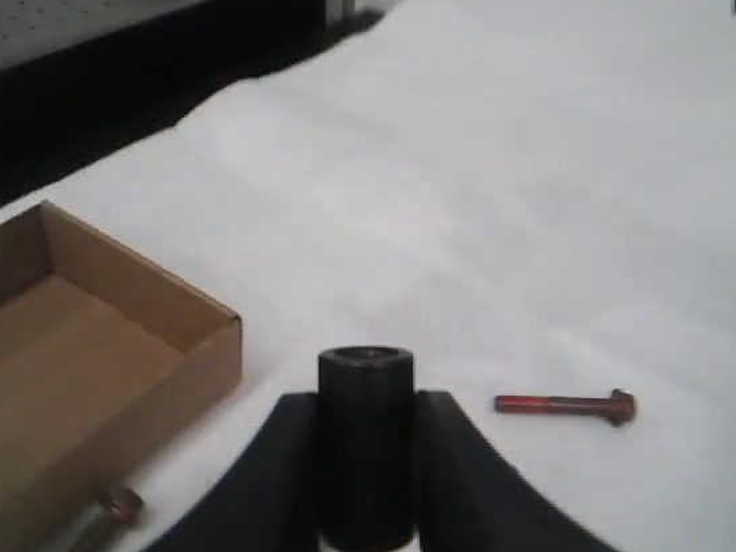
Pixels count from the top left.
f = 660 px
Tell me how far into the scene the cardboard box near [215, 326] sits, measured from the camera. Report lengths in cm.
32.0 cm.
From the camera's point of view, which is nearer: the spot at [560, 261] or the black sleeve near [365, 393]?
The black sleeve near [365, 393].
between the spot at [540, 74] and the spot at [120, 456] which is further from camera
The spot at [540, 74].
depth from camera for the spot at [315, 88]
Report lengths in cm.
64.2 cm.
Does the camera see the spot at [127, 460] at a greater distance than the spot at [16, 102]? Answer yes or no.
No.
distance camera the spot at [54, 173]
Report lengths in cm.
47.2 cm.
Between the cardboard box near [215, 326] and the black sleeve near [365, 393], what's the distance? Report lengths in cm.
22.7 cm.
